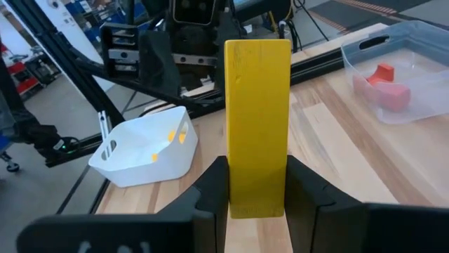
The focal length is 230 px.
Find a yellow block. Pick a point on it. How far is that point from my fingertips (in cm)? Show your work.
Where the fingertips would meet: pixel (249, 167), depth ~ 10.9 cm
Yellow block: pixel (256, 57), depth ~ 8.6 cm
Forward = object depth - fingertip depth = 8.6 - 10.9 = -2.3 cm
Right of the fingertips ~ 0.0 cm
Down from the fingertips ~ -4.5 cm
Distance = sqrt(forward**2 + right**2 + down**2) = sqrt((-2.3)**2 + 0.0**2 + (-4.5)**2) = 5.1 cm
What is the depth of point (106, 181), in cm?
51.7
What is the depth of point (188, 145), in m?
0.455
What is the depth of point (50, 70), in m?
5.022
